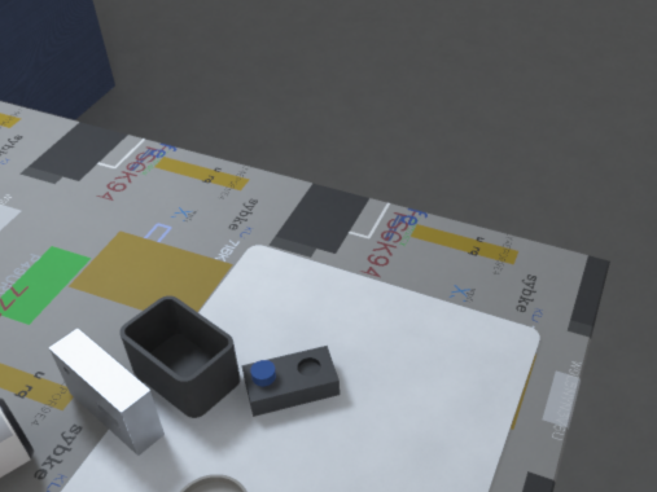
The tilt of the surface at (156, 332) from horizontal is 90°.
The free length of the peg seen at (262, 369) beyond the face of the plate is 1 cm.
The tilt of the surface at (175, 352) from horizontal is 0°.
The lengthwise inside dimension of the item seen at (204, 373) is 8 cm.
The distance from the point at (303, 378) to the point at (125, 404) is 14 cm.
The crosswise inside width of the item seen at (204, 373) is 5 cm.
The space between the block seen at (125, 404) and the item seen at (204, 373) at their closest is 2 cm.
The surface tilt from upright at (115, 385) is 90°.
